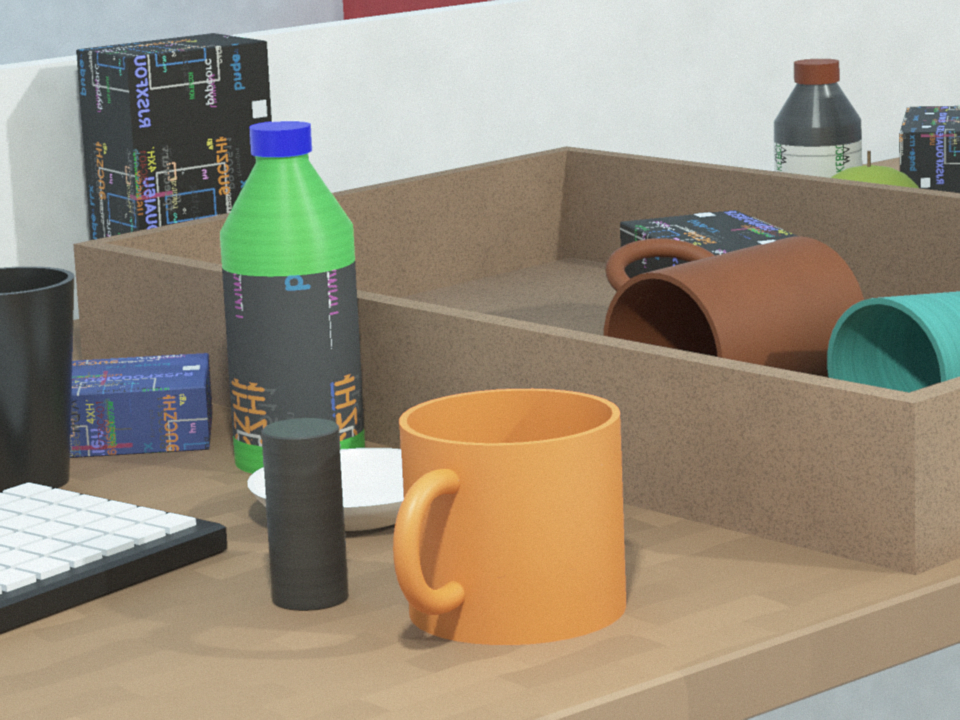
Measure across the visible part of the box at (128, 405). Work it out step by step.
True size ≈ 7.1 cm
Opposite edges: (71, 409), (211, 401)
Apparent size = √((211 − 71)² + (409 − 401)²) = 140 px
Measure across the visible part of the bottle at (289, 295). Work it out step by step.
True size ≈ 6.5 cm
Opposite edges: (224, 299), (356, 291)
Apparent size = √((356 − 224)² + (299 − 291)²) = 132 px
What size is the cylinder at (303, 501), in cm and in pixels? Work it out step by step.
True size ≈ 8.0 cm
Opposite edges: (299, 418), (310, 610)
Apparent size = √((310 − 299)² + (610 − 418)²) = 192 px
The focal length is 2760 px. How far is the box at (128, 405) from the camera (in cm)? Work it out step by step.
Distance from the camera = focal length × true size ÷ apparent size = 2760 × 7.1 ÷ 140 = 140.0 cm
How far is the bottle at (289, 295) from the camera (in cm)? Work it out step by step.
Distance from the camera = focal length × true size ÷ apparent size = 2760 × 6.5 ÷ 132 = 135.9 cm
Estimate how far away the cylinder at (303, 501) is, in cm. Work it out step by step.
Distance from the camera = focal length × true size ÷ apparent size = 2760 × 8.0 ÷ 192 = 115.0 cm
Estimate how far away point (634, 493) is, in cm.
128.1
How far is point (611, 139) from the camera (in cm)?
200.9
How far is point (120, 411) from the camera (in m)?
1.404
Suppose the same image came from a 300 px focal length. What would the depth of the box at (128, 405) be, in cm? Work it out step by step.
Distance from the camera = focal length × true size ÷ apparent size = 300 × 7.1 ÷ 140 = 15.2 cm
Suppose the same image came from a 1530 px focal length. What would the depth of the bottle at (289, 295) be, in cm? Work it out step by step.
Distance from the camera = focal length × true size ÷ apparent size = 1530 × 6.5 ÷ 132 = 75.3 cm
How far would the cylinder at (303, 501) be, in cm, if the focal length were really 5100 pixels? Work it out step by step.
Distance from the camera = focal length × true size ÷ apparent size = 5100 × 8.0 ÷ 192 = 212.5 cm
